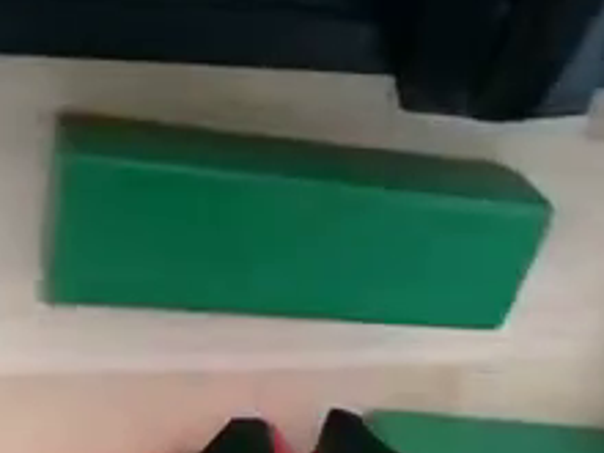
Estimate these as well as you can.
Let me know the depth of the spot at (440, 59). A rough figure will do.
Roughly 4 inches.
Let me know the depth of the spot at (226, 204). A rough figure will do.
Roughly 5 inches.
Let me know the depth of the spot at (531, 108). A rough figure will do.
Roughly 4 inches.
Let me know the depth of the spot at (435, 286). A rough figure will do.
Roughly 5 inches.
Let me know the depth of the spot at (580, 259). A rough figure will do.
Roughly 6 inches.
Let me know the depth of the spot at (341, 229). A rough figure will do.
Roughly 5 inches.
